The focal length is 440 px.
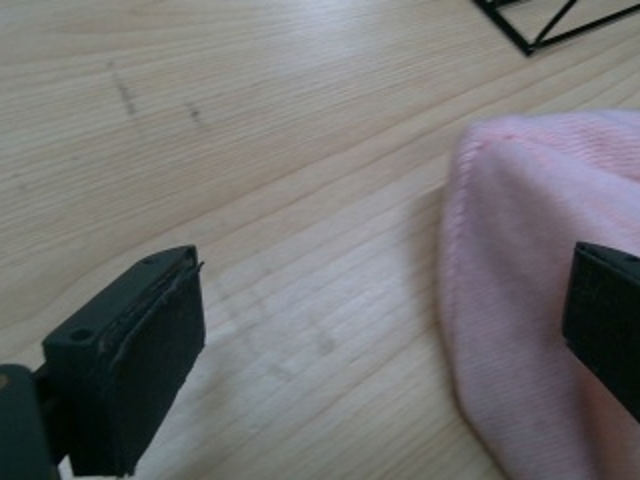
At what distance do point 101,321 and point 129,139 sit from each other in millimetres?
115

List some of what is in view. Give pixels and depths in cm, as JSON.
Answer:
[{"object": "pink beanie", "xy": [577, 193], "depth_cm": 10.6}]

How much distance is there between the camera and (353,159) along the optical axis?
0.557 ft

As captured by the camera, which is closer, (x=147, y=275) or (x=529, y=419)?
(x=147, y=275)

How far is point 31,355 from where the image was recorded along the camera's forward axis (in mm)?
128

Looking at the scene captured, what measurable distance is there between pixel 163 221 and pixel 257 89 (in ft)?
0.227

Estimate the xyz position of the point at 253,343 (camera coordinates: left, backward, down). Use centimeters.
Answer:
(2.1, -13.5, 3.2)

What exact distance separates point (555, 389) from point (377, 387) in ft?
0.168

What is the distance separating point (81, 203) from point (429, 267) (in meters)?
0.122

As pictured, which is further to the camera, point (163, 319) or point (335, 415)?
point (335, 415)

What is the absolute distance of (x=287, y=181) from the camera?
0.162m

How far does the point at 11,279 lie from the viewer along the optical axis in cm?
13.7

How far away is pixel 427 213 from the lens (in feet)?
0.531

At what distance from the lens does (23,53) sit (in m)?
0.177

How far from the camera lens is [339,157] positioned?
169mm

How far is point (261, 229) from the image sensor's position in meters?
0.153

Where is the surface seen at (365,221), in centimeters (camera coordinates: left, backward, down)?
(-1.7, -15.8, -0.7)
